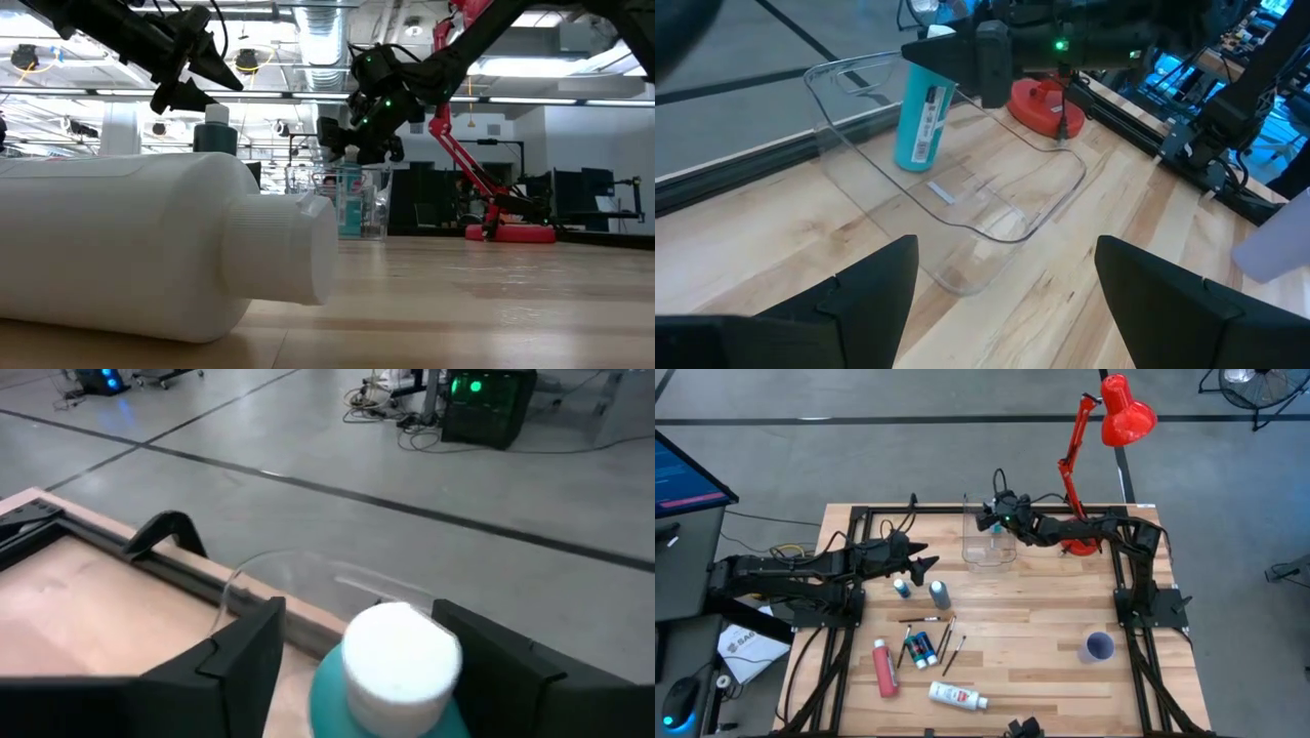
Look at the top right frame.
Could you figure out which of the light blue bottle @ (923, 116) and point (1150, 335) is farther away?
The farther one is the light blue bottle @ (923, 116).

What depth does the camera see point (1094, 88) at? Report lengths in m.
Around 0.780 m.

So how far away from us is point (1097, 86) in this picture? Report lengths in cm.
Estimated at 80.0 cm.

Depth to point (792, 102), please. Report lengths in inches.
It's about 67.2 in away.

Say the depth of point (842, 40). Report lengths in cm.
Roughly 230.6 cm.

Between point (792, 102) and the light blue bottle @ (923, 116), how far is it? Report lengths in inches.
That's roughly 66.7 in.

